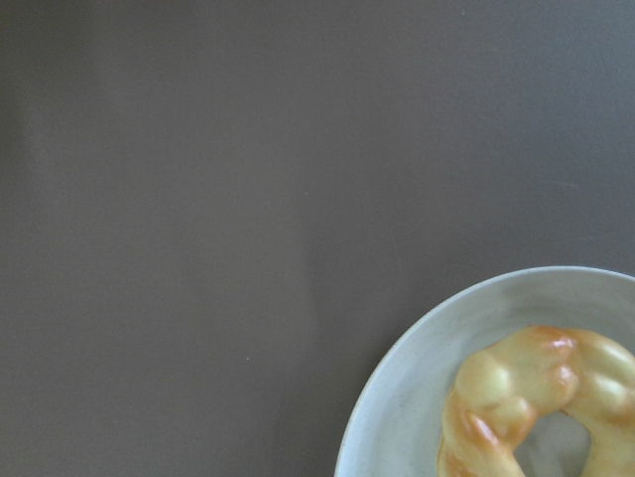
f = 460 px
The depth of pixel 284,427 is 215 mm.
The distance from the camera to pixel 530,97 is 232 mm.
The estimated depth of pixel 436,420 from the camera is 214 mm.
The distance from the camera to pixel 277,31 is 230 mm.
